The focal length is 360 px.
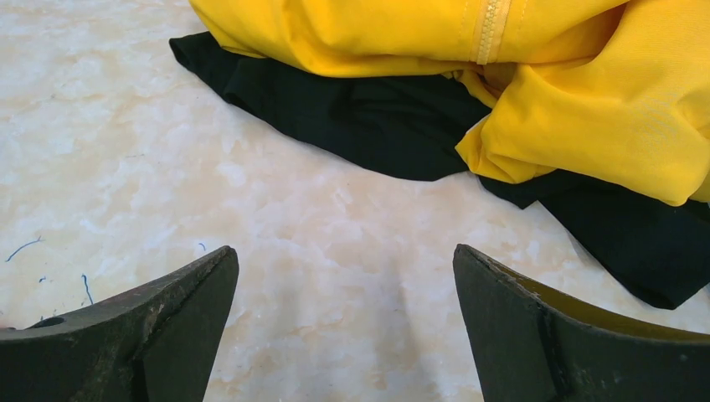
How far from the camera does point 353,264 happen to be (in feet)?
0.74

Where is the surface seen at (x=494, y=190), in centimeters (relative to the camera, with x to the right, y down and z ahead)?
(9.8, -0.9, 25.6)

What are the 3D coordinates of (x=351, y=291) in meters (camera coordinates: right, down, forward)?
(-0.002, 0.052, 0.215)

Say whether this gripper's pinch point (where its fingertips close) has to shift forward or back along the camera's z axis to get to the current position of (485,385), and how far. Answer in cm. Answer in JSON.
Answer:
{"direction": "back", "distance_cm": 3.4}

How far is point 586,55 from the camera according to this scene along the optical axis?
0.20m

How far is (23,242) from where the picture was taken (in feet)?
0.72

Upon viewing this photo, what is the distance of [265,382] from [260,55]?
9.43 inches

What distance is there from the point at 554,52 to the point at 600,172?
0.08 meters

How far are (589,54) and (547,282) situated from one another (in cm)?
13.6

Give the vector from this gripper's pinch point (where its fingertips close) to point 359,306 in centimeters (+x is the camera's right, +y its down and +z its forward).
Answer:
(0.6, 4.0, 6.2)

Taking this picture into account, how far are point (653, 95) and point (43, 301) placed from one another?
1.093ft

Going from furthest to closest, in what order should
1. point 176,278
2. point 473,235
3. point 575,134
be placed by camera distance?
point 473,235 → point 575,134 → point 176,278

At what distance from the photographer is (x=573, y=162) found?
192 mm

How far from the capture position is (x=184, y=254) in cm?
22.2

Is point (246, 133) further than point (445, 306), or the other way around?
point (246, 133)

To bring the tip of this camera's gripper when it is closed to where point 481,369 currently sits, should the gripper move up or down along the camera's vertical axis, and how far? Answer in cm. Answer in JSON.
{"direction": "down", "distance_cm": 3.4}

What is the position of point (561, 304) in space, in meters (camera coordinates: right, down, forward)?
(0.050, 0.025, 0.087)

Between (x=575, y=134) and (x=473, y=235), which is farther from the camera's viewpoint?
(x=473, y=235)

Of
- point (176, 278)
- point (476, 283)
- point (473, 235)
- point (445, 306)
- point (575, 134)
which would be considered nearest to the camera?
point (176, 278)

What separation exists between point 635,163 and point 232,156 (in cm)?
24.4

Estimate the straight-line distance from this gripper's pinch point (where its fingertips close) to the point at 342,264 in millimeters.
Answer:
77

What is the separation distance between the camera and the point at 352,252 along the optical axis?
22.8cm

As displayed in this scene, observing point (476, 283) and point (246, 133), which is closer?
point (476, 283)

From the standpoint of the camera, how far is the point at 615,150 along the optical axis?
17.8 centimetres

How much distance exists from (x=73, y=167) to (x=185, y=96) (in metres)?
0.10

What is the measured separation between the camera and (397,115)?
26.7cm

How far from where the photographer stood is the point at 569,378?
71 millimetres
